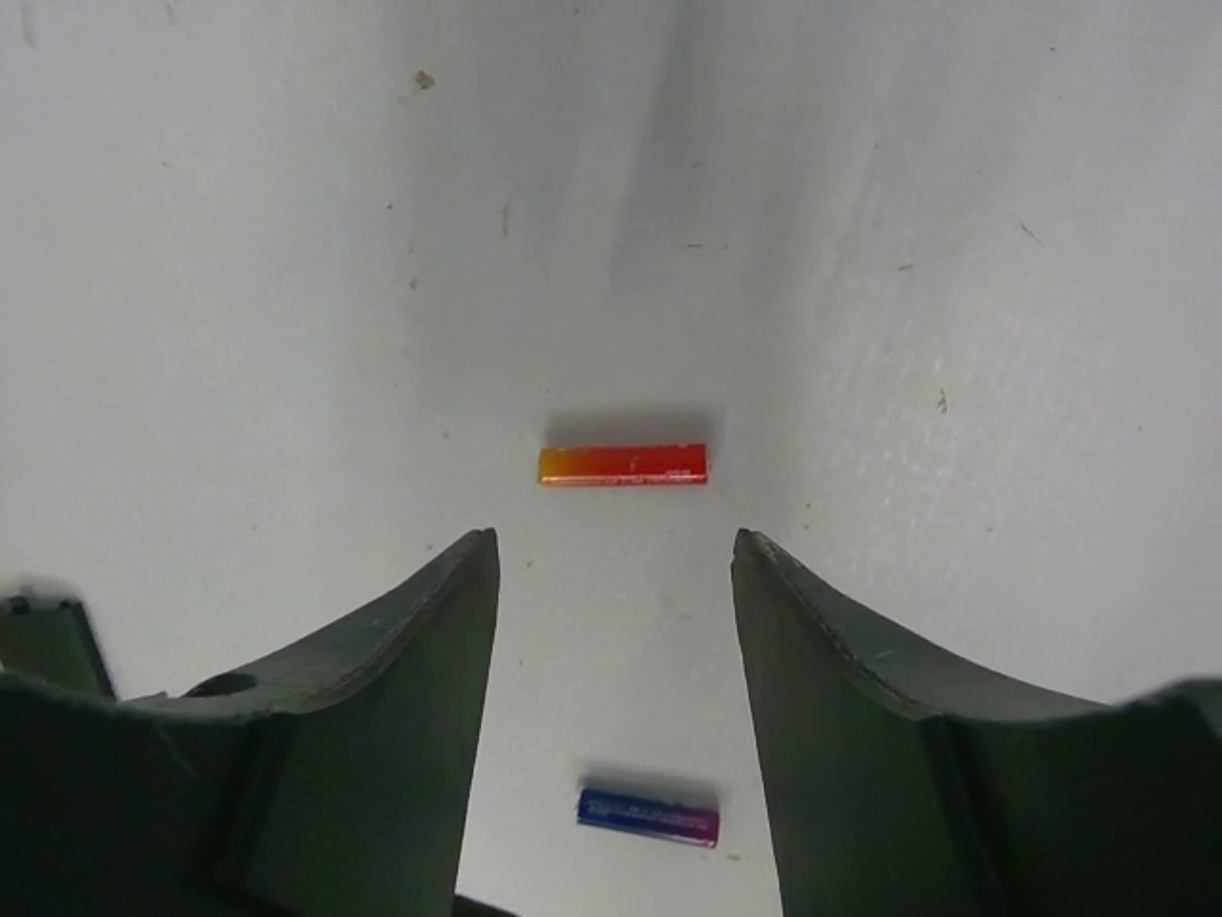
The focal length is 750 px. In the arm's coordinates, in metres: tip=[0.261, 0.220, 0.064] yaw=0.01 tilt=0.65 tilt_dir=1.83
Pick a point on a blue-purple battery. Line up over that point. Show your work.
Blue-purple battery: at (604, 810)
Spot straight below the gripper: (645, 488)
Error right in the image ≈ -0.014 m
Error up in the image ≈ -0.106 m
Image right, in the arm's axes = (cos(yaw), sin(yaw)) = (cos(0.01), sin(0.01)) = (1.000, 0.010)
Image up, in the arm's axes = (-sin(yaw), cos(yaw)) = (-0.010, 1.000)
Move = error right × image right + error up × image up = -0.014 × (1.000, 0.010) + (-0.106) × (-0.010, 1.000) = (-0.013, -0.106) m
Target = tip + move = (0.261, 0.220) + (-0.013, -0.106) = (0.248, 0.114) m
Distance to move = √((-0.013)² + (-0.106)²) = 0.107 m
Lined up to begin with (within 0.02 m)? 0.107 ≥ 0.02, so no
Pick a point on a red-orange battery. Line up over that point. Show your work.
Red-orange battery: at (596, 467)
Spot straight below the gripper: (645, 488)
Error right in the image ≈ -0.013 m
Error up in the image ≈ 0.005 m
Image right, in the arm's axes = (cos(yaw), sin(yaw)) = (cos(0.01), sin(0.01)) = (1.000, 0.010)
Image up, in the arm's axes = (-sin(yaw), cos(yaw)) = (-0.010, 1.000)
Move = error right × image right + error up × image up = -0.013 × (1.000, 0.010) + 0.005 × (-0.010, 1.000) = (-0.013, 0.005) m
Target = tip + move = (0.261, 0.220) + (-0.013, 0.005) = (0.248, 0.225) m
Distance to move = √((-0.013)² + 0.005²) = 0.014 m
Lined up to begin with (within 0.02 m)? 0.014 < 0.02, so yes
